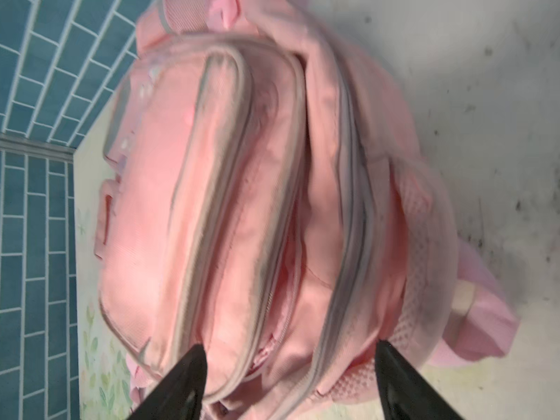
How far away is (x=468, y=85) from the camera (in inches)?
5.90

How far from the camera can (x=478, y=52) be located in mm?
148

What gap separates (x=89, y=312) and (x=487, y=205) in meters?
0.747

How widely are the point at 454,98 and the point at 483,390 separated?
16.9cm

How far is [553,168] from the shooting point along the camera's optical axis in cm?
12.3

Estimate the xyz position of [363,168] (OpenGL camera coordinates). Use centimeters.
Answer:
(4.1, 1.9, -11.4)

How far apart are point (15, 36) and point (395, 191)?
672mm

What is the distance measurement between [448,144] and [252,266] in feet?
0.478

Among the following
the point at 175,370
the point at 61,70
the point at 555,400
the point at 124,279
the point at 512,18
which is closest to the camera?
the point at 175,370

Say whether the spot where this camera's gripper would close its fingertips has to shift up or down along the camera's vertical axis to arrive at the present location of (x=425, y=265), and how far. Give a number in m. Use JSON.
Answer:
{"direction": "up", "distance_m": 0.031}

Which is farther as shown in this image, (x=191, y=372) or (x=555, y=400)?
(x=555, y=400)

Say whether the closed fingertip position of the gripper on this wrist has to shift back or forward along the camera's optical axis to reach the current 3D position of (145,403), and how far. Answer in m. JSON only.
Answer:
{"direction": "back", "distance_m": 0.027}

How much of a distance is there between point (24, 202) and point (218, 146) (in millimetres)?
826

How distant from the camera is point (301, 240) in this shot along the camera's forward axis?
0.455ft

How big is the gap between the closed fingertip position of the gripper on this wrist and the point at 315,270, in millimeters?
50

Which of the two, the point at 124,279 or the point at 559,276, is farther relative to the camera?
the point at 124,279

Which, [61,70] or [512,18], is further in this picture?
[61,70]

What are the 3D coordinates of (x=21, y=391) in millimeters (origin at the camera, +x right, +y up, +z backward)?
(-598, -391, -549)

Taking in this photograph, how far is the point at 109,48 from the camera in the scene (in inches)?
19.26

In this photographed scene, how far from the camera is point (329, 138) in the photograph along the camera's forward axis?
0.125 metres

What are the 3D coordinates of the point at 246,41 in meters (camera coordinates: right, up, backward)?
(-0.020, 0.095, -0.149)

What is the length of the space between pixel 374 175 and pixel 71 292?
2.841 feet

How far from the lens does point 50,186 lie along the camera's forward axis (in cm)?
70.5

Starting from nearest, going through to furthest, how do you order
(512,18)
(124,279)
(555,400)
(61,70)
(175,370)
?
(175,370) → (555,400) → (512,18) → (124,279) → (61,70)

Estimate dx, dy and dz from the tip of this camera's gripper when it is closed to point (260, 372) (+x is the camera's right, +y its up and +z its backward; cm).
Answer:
(-1.4, -4.2, -5.4)

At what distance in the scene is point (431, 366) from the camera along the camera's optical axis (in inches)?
5.81

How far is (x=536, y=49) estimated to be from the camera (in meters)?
0.132
